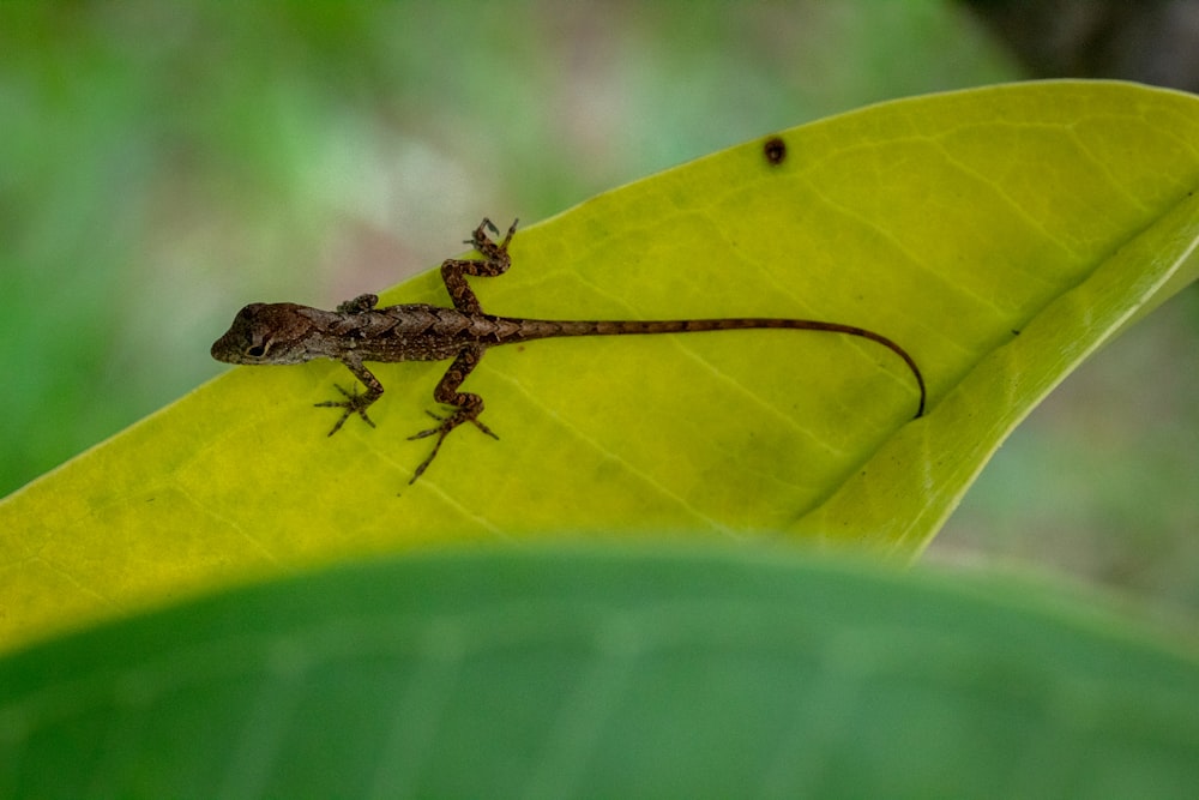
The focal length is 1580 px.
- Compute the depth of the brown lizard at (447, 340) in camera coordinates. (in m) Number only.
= 0.220
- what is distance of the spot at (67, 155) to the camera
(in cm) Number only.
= 26.6
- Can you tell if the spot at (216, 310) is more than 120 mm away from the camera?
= Yes.
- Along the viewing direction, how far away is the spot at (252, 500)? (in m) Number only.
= 0.134
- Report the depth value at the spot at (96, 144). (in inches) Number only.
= 10.5
